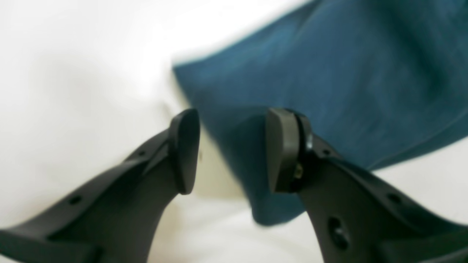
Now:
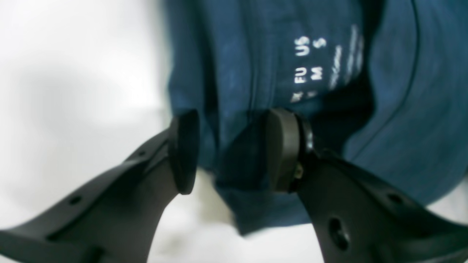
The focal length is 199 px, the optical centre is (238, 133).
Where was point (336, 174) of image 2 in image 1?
on the gripper
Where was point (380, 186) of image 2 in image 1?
on the gripper
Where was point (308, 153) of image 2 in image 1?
on the gripper
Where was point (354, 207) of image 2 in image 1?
on the gripper
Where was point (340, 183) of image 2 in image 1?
on the gripper
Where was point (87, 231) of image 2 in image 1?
on the gripper
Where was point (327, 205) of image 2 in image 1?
on the gripper
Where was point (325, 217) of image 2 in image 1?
on the gripper
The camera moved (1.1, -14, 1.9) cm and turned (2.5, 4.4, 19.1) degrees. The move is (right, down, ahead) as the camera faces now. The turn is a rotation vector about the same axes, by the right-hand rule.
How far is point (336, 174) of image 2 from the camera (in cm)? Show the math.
Same point in image 1: it moves with the camera, so can't triangulate
Estimated depth ≈ 7.0 cm
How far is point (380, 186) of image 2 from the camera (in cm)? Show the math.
Same point in image 1: it moves with the camera, so can't triangulate
Estimated depth ≈ 6.1 cm
